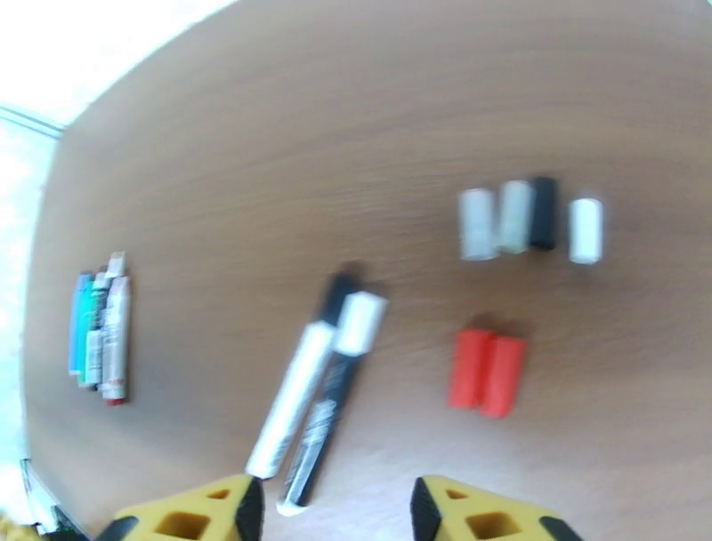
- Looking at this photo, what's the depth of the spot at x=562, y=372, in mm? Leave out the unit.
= 167
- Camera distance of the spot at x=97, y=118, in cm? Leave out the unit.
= 44.8
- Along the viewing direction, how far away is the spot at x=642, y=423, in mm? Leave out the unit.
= 142
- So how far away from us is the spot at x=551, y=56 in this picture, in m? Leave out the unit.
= 0.180
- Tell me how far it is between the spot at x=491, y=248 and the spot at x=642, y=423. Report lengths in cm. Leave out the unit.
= 13.1
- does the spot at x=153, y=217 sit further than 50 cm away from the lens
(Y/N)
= N
